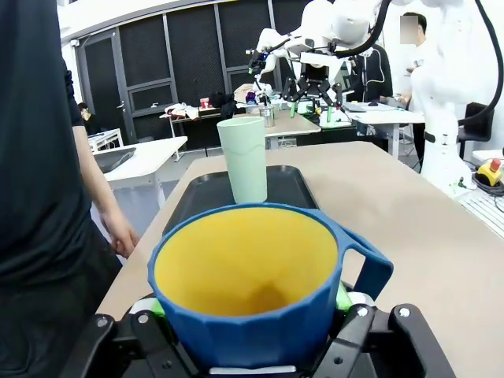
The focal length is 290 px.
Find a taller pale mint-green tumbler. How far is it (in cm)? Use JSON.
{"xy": [242, 134], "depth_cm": 48.1}
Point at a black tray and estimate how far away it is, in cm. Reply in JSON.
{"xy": [209, 192], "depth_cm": 62.2}
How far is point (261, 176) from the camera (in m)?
0.530
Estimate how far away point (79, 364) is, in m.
0.067
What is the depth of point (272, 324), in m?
0.073
